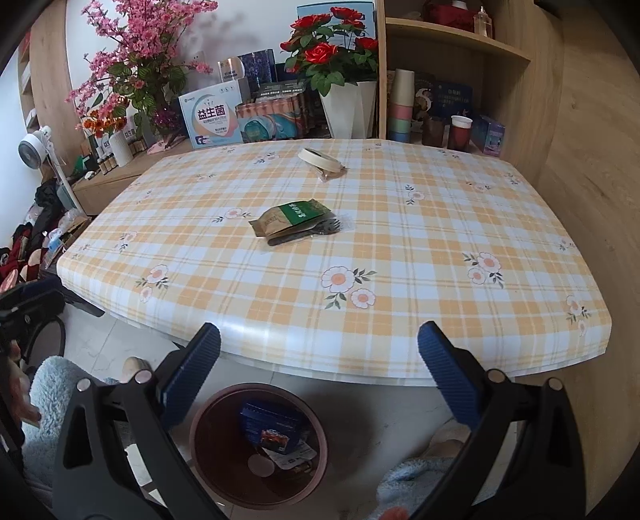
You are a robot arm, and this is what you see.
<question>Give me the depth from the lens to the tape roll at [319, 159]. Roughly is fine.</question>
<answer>The camera is 425 mm from the tape roll at [319, 159].</answer>
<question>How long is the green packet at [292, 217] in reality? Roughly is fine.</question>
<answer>About 112 mm, I think.</answer>
